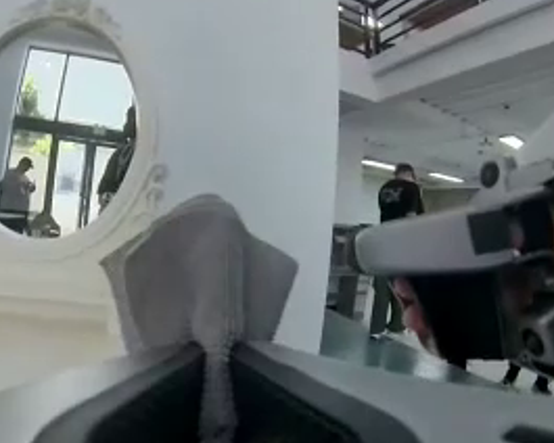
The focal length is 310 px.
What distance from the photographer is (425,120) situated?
157.76 inches

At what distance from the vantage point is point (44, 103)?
0.622 meters

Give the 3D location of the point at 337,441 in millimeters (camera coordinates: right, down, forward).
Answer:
(15, 51, 67)

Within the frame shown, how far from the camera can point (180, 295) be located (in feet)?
0.363

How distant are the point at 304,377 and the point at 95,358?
1.945 feet

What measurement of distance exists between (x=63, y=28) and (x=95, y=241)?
577 millimetres

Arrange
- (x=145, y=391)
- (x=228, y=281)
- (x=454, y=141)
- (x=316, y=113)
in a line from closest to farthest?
(x=145, y=391)
(x=228, y=281)
(x=316, y=113)
(x=454, y=141)

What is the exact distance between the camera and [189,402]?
0.315ft

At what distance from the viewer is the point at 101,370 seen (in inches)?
3.12

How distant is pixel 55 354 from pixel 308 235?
793mm

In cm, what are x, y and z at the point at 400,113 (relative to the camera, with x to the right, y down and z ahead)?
(157.2, -131.5, 378.4)

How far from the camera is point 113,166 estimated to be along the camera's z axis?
2.359 ft

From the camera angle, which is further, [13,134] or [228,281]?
[13,134]

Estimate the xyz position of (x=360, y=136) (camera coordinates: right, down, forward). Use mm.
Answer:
(1322, -1297, 4820)

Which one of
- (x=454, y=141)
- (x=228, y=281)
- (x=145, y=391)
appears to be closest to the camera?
(x=145, y=391)

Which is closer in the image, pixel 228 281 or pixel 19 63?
pixel 228 281

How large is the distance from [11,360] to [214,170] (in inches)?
25.95

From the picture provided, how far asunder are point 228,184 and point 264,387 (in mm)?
820

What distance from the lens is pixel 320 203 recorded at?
1.077 m

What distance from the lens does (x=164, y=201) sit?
0.781 m

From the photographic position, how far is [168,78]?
759 mm

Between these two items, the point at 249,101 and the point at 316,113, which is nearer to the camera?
the point at 249,101

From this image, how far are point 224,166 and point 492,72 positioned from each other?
2581 millimetres
